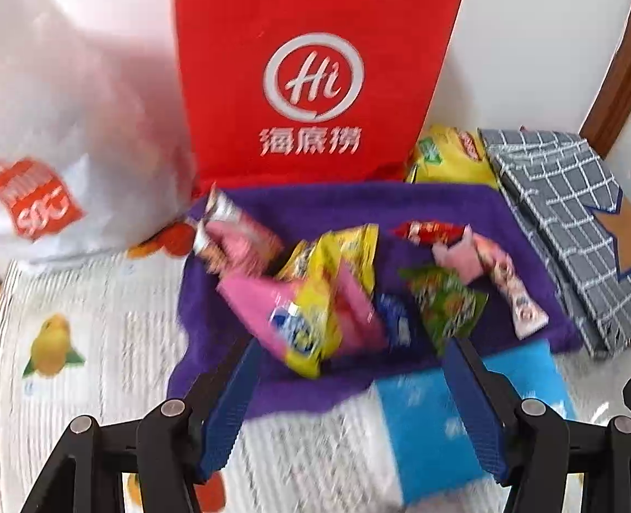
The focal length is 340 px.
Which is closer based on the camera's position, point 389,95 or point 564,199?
point 389,95

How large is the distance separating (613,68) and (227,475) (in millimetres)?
811

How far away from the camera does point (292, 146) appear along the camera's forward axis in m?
0.312

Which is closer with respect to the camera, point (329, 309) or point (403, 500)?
point (403, 500)

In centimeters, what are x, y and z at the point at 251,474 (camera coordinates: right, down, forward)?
(-5.2, 16.1, 21.2)

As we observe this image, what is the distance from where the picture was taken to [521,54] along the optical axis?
36.6cm

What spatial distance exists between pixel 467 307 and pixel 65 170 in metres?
0.355

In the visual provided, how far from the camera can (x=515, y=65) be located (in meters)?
0.381

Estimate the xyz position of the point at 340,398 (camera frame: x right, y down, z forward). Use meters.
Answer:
(0.017, 0.107, 0.240)

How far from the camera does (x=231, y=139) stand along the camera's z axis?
0.967 ft

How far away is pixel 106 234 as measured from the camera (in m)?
0.287

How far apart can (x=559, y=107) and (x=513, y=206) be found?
0.958ft

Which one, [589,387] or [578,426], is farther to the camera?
[589,387]

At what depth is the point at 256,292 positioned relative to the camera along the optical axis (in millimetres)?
226

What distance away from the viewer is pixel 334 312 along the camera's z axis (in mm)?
243

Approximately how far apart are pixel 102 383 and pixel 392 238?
0.319 metres

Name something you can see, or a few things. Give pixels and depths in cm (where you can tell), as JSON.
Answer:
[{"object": "white plastic bag", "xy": [28, 118]}, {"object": "red candy", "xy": [427, 232], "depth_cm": 31.1}, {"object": "small blue packet", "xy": [394, 320], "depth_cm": 26.1}, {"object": "fruit-print tablecloth", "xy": [82, 339], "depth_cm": 26.1}, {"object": "green packet", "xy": [446, 305], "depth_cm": 26.0}, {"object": "red paper bag", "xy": [315, 80], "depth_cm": 25.9}]

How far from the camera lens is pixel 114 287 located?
298 mm
